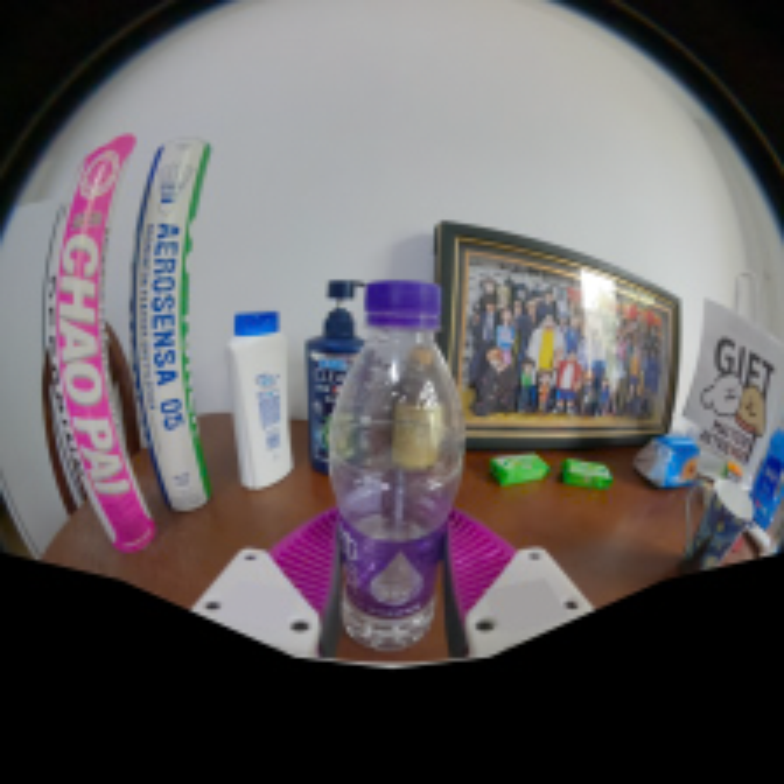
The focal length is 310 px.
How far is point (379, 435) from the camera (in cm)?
9.9
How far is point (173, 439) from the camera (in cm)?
23.7
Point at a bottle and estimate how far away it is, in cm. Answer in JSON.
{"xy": [397, 428], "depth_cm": 9.8}
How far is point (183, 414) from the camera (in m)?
0.243
